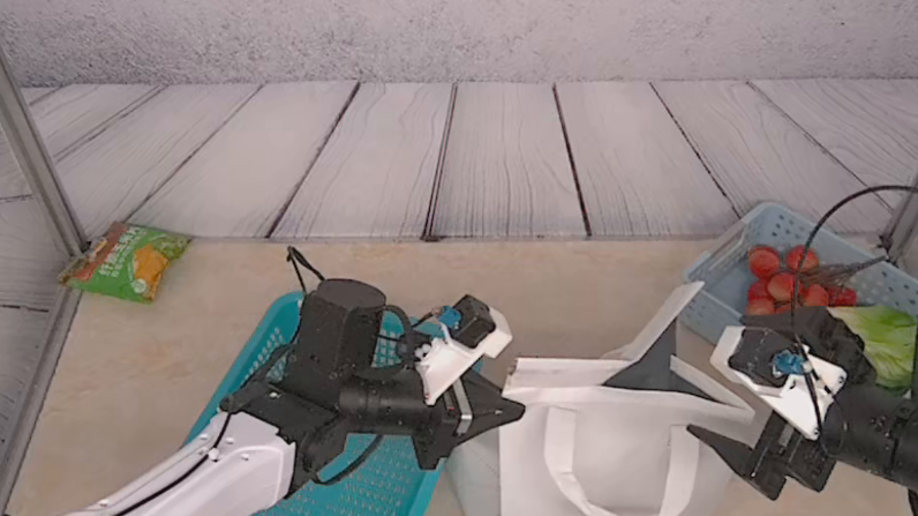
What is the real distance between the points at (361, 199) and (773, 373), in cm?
75.3
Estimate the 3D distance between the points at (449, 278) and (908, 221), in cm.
64.8
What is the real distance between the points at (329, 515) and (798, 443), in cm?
54.2
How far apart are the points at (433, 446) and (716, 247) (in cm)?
57.2
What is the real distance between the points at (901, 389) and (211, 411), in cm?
66.0
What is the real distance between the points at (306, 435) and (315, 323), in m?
0.09
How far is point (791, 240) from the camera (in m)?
1.17
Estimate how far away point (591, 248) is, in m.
1.23
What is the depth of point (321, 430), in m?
0.65
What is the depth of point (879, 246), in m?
1.26
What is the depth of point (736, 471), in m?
0.62
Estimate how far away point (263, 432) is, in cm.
61.6
